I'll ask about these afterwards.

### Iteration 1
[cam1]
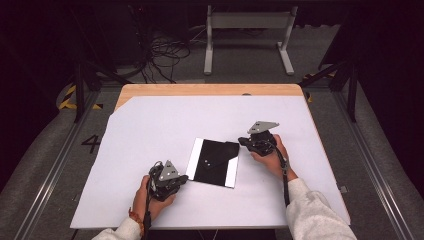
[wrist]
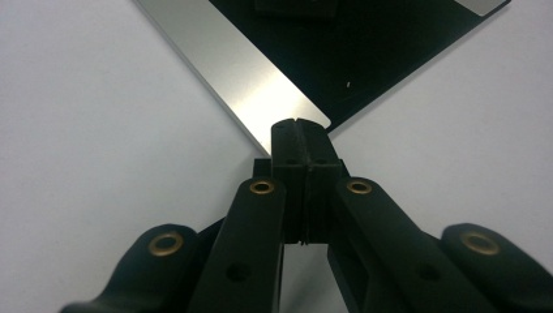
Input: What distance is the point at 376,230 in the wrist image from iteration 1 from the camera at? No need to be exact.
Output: 6 cm.
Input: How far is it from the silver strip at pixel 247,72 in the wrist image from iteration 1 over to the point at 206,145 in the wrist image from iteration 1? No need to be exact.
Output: 4 cm.

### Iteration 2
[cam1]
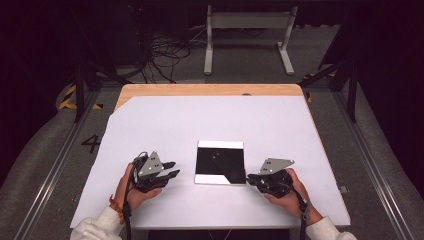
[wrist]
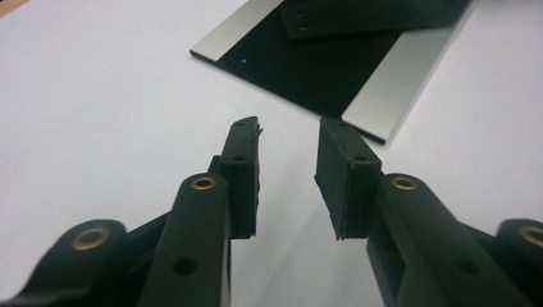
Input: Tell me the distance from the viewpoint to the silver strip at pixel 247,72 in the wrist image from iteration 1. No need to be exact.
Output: 13 cm.
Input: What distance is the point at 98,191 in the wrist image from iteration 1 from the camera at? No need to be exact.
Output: 11 cm.
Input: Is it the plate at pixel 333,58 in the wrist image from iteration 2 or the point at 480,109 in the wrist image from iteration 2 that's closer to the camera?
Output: The point at 480,109 in the wrist image from iteration 2.
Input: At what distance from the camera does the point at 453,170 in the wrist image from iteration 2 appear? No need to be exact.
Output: 15 cm.
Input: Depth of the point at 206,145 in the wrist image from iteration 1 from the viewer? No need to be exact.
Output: 12 cm.
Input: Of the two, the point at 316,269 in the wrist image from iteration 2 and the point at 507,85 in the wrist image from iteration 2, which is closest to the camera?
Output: The point at 316,269 in the wrist image from iteration 2.
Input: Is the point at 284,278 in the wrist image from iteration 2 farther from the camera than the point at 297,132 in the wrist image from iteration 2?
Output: No.
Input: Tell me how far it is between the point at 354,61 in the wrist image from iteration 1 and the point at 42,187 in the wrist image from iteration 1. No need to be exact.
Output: 14 cm.
